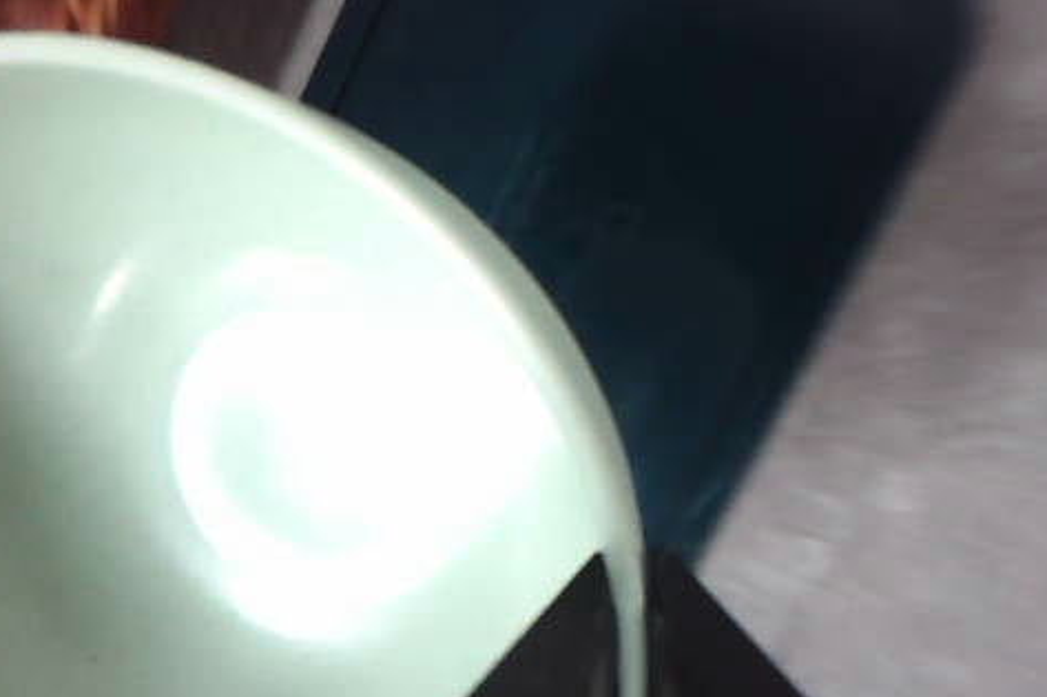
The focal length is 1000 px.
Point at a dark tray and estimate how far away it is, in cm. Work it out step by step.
Pixel: (671, 60)
Endpoints: (344, 12), (848, 271)
Size in the image = √((848 − 344)² + (271 − 12)²) = 567 px
Physical size ≈ 15.8 cm
Depth = focal length × physical size / size in the image = 1000 × 15.8 / 567 = 27.9 cm
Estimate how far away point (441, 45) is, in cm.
27.9
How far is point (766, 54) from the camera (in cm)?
26.3
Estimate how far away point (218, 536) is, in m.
0.167
